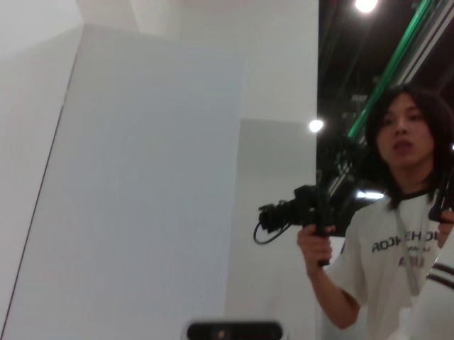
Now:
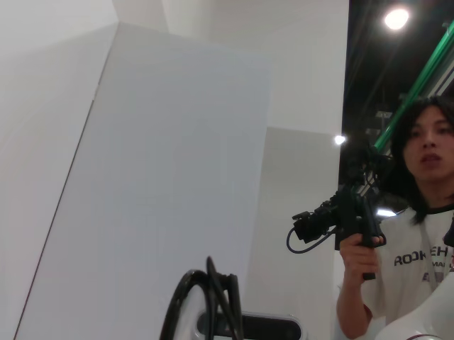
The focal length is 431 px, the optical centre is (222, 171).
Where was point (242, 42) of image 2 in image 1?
[215, 33]
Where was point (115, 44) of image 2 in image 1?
[82, 46]
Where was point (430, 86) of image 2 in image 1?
[402, 68]
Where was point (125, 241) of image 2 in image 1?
[104, 247]
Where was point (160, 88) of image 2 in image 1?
[131, 89]
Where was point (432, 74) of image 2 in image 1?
[403, 56]
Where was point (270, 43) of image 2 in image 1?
[242, 33]
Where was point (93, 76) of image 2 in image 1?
[61, 81]
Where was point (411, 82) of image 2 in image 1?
[384, 64]
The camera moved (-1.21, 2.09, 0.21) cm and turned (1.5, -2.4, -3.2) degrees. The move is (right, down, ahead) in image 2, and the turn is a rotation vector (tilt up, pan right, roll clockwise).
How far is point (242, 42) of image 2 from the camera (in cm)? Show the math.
Same point in image 1: (215, 33)
Lens distortion: small
Without the rotation = (215, 33) rotated by (-1.5, 2.4, 3.2) degrees = (240, 46)
Disparity in y = 46 - 42 = 4 px, too small to triangulate
Depth by eye ≈ 229.4 cm
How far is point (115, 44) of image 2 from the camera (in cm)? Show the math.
Same point in image 1: (82, 46)
Lens distortion: small
Without the rotation = (82, 46) rotated by (-1.5, 2.4, 3.2) degrees = (109, 53)
Disparity in y = 53 - 44 = 9 px, too small to triangulate
Depth by eye ≈ 100.0 cm
